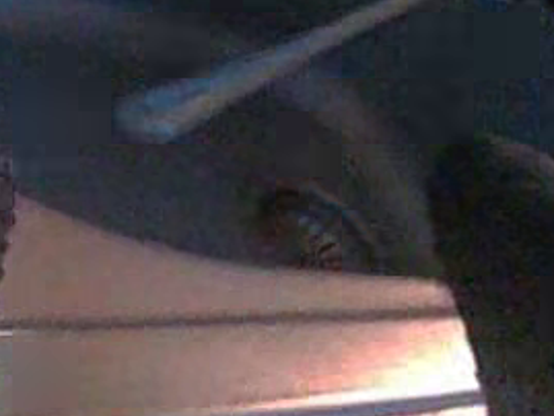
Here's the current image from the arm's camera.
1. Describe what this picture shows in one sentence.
A dim, blurry view of what looks like a dark sink basin with a round drain, a long bluish-grey spout above it, and a pale, pinkish-tan edge in front that is brightly lit at the lower right.
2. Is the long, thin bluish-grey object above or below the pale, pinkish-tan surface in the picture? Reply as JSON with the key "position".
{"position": "above"}
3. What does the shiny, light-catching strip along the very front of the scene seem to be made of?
Possibly metal, but it's unclear
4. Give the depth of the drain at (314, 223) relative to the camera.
526 millimeters.
